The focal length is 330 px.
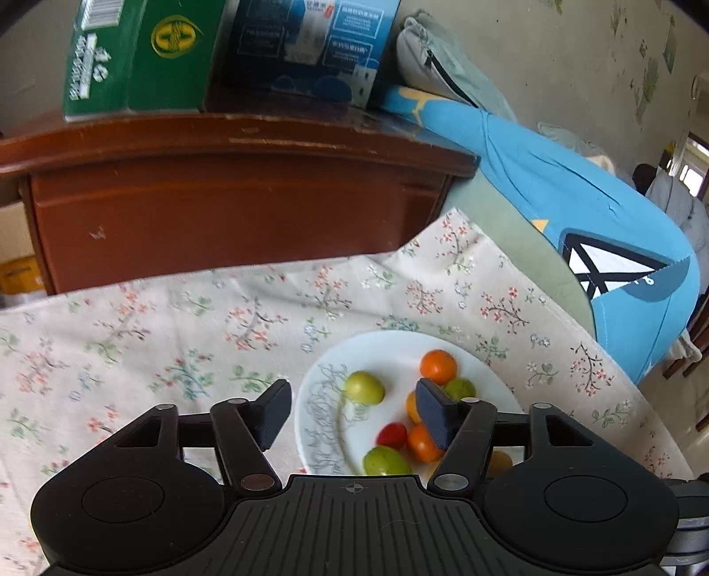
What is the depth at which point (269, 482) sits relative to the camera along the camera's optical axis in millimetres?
60

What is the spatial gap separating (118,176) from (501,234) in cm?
38.2

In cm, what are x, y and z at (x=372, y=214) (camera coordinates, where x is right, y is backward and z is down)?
(1.8, -35.6, -10.1)

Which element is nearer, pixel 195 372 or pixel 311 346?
pixel 195 372

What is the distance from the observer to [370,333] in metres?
0.300

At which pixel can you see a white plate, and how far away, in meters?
(399, 350), 0.300 meters

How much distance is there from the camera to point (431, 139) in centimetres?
33.4

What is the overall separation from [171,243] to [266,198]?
0.096 m

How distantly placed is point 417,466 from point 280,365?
0.438ft

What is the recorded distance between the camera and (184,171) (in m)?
0.221

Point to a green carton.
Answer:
(133, 58)

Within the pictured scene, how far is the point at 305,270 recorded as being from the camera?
357 millimetres

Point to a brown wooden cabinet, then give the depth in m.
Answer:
(222, 200), 0.258 m

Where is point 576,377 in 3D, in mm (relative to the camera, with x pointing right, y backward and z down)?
(224, -277, 73)

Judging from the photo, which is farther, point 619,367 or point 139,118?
point 619,367

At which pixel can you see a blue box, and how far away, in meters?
[310,44], 0.367 meters

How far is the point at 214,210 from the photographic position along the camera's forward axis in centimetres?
26.2

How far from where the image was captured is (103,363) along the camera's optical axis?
0.669 feet

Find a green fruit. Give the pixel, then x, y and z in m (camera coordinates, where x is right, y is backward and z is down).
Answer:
[364,388], at (0.007, -0.245, 0.062)

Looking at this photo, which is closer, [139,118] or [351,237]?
[139,118]

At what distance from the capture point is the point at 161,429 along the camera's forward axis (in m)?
0.076

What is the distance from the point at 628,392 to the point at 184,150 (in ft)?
1.447
